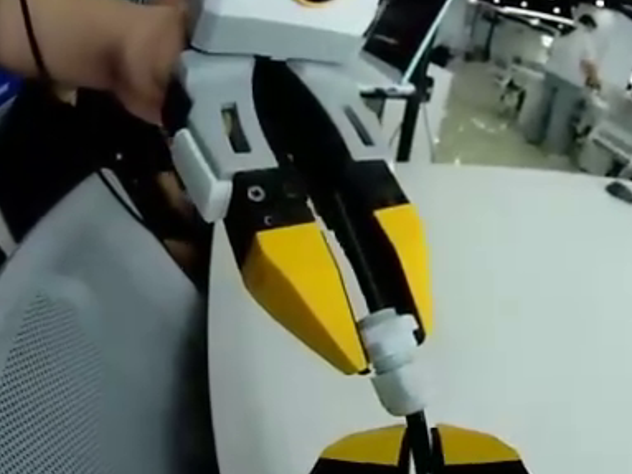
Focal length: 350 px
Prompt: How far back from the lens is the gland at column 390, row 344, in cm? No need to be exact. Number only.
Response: 10

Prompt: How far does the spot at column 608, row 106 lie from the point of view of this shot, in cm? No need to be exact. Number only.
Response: 202

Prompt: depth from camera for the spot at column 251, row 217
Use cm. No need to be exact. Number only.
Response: 10

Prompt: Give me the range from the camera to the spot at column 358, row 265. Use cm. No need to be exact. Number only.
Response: 12

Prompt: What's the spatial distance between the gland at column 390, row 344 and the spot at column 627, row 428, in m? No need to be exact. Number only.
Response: 0.34

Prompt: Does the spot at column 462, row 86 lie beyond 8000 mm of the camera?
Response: No

